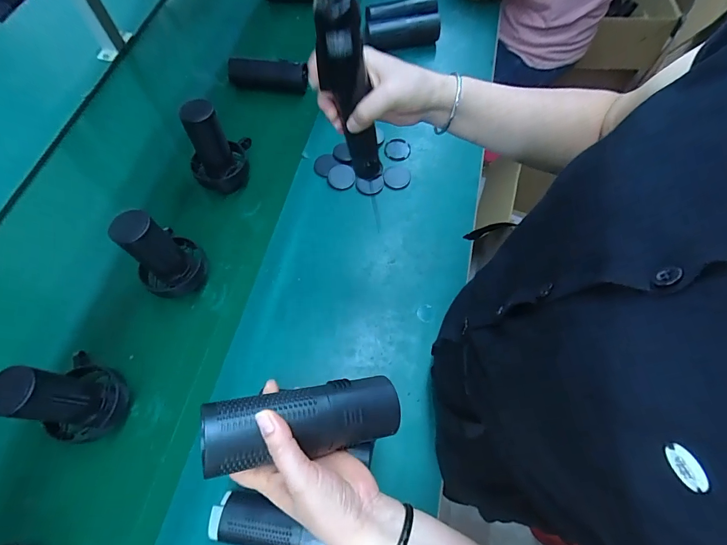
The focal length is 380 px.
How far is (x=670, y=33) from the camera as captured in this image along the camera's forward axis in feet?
4.877

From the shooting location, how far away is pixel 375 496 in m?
0.296

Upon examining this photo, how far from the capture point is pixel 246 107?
0.893 metres

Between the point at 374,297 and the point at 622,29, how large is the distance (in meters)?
1.459

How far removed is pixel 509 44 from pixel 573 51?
0.208 metres

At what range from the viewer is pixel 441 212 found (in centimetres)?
68.3

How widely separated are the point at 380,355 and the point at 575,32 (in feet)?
3.276

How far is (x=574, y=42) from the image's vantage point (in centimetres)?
101.2

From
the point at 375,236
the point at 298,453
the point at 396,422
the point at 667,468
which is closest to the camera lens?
the point at 667,468

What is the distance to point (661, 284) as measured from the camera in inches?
7.00

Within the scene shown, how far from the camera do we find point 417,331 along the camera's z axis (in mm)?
589

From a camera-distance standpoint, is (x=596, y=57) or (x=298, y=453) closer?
(x=298, y=453)

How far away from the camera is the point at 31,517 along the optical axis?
19.87 inches

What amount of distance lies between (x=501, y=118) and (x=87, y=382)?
0.614m

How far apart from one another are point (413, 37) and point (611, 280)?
2.860 ft

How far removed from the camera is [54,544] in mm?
517

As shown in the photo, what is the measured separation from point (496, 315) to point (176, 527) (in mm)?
508

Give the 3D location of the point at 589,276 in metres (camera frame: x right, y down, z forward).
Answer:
(0.122, 0.002, 0.205)

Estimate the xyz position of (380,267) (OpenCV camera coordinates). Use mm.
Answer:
(28, -9, 637)

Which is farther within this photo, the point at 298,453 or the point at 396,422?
the point at 396,422

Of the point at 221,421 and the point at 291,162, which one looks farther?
the point at 291,162

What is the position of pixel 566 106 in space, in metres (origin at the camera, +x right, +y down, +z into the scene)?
(0.206, -0.168, 0.387)

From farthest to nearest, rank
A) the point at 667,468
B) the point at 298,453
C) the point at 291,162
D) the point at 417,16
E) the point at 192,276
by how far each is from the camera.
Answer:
the point at 291,162
the point at 417,16
the point at 192,276
the point at 298,453
the point at 667,468
